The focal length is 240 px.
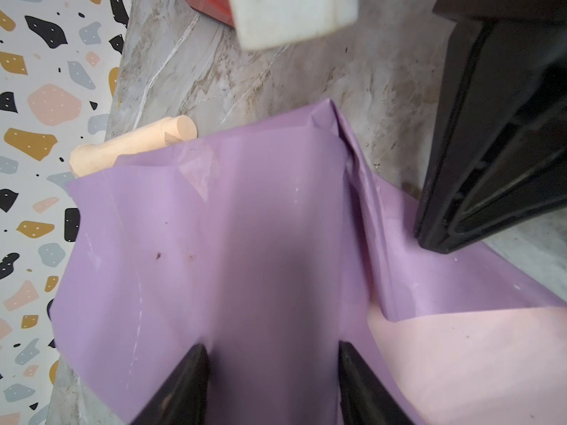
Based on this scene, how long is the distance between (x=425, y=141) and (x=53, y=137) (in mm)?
502

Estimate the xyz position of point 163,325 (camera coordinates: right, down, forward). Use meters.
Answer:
(-0.055, 0.049, 0.104)

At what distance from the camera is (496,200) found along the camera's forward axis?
99 mm

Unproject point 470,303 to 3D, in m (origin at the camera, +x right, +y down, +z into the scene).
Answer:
(0.085, 0.039, 0.109)

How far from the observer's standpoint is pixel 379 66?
150 millimetres

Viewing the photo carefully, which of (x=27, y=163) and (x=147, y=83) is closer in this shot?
(x=147, y=83)

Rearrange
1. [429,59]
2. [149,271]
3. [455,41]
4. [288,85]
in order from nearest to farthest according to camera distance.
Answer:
[455,41], [149,271], [429,59], [288,85]

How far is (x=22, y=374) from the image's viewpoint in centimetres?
36.6

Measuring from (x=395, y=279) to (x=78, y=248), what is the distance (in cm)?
17.9

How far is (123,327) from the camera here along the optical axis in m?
0.115

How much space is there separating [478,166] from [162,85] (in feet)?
1.090

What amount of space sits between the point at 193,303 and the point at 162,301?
0.067 ft

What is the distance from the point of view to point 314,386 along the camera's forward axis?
7.5 cm

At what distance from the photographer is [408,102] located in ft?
0.453

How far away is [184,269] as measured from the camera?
103mm

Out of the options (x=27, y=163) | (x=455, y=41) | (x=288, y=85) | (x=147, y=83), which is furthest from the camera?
(x=27, y=163)

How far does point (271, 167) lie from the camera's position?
0.288 ft

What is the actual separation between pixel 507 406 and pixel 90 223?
219mm

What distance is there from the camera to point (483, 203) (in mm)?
103

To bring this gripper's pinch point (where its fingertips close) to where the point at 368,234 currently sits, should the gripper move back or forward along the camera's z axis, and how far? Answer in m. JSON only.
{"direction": "forward", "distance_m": 0.030}

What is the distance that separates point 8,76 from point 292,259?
491 millimetres

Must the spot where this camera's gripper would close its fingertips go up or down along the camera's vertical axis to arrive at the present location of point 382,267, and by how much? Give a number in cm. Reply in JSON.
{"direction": "up", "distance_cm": 2.9}

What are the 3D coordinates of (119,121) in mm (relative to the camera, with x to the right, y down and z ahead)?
(-248, -127, 355)

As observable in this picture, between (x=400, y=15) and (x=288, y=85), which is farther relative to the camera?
(x=288, y=85)

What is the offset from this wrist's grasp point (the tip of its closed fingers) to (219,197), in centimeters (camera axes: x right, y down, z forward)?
(-2.2, -6.1, 0.7)

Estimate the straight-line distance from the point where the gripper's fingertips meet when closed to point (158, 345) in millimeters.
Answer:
55

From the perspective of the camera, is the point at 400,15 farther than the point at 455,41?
Yes
